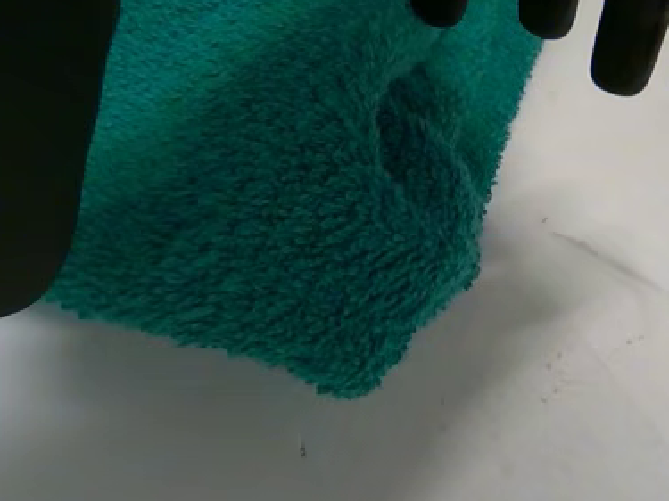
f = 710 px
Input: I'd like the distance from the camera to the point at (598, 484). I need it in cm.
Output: approx. 17.5 cm
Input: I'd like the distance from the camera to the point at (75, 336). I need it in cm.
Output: approx. 14.5 cm
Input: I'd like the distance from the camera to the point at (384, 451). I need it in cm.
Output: approx. 15.6 cm
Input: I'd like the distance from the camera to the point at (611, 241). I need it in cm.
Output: approx. 24.3 cm
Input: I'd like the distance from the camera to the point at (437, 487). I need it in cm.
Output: approx. 15.6 cm
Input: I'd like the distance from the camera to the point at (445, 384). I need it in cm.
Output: approx. 17.5 cm
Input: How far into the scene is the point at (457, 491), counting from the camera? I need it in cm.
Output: approx. 15.7 cm
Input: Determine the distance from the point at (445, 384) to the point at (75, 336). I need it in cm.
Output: approx. 8.5 cm
